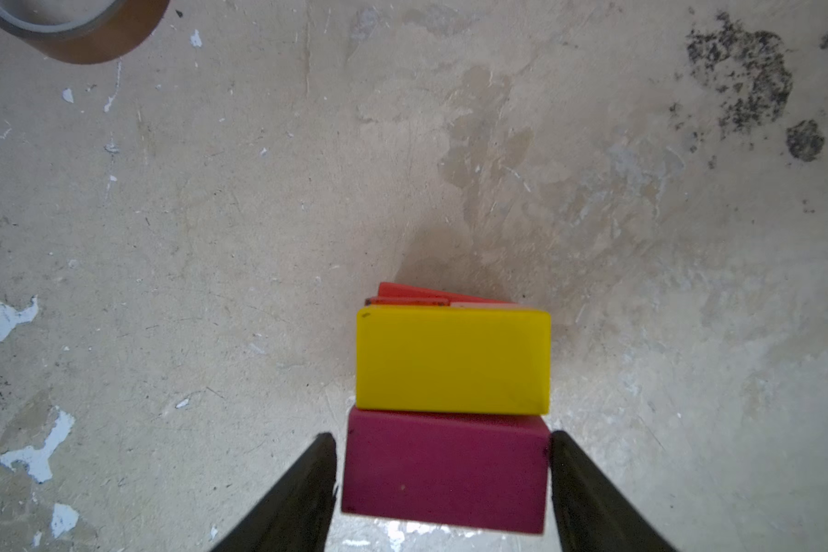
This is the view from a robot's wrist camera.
down or up in the image to keep the gripper away from the yellow block at (451, 360)?
Answer:
down
With the yellow block at (451, 360) as the reference, is the magenta block at (444, 473) down or up on screen?
Answer:
down
moving the gripper 2 centimetres forward: do the fingertips end up short of the yellow block at (451, 360)? Yes or no?
Answer:
no
